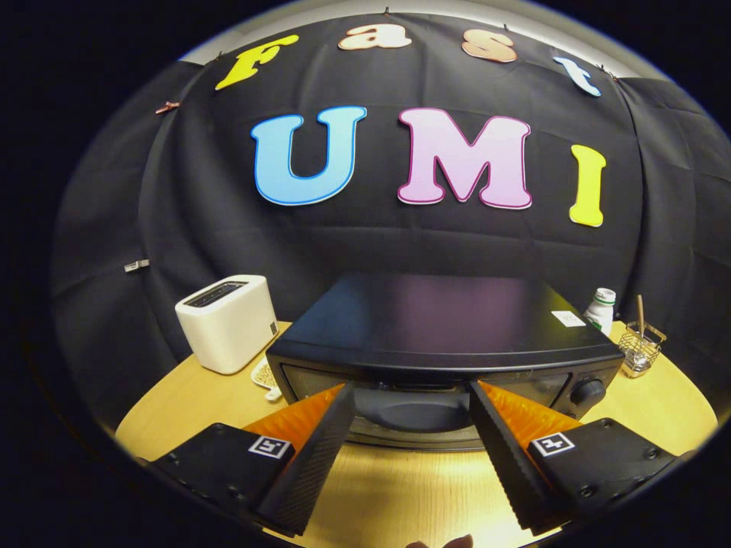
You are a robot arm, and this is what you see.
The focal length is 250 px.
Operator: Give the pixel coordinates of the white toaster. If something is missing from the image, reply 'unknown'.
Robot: (x=227, y=323)
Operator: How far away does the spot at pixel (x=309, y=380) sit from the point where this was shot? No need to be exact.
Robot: ~19 cm
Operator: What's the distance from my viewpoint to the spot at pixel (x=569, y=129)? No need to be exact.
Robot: ~44 cm
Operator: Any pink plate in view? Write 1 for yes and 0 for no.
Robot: 0
